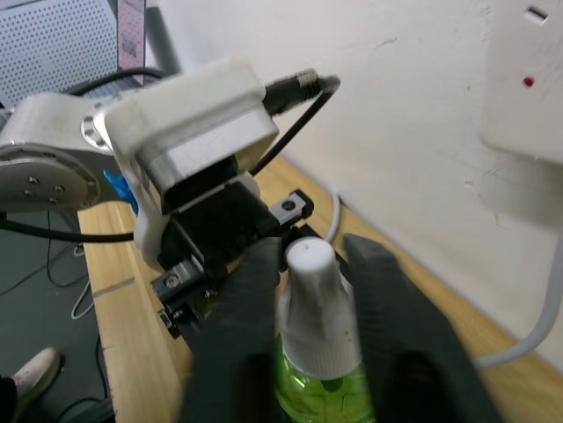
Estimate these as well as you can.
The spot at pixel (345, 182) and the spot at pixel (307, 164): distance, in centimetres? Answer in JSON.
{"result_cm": 8}
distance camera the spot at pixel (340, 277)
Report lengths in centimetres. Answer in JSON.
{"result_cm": 10}
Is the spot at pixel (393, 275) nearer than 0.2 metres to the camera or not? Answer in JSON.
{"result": true}
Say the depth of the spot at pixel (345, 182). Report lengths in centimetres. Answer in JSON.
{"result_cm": 41}
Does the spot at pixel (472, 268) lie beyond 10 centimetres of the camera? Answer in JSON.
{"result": true}
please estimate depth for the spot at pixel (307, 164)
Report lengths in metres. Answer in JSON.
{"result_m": 0.48}
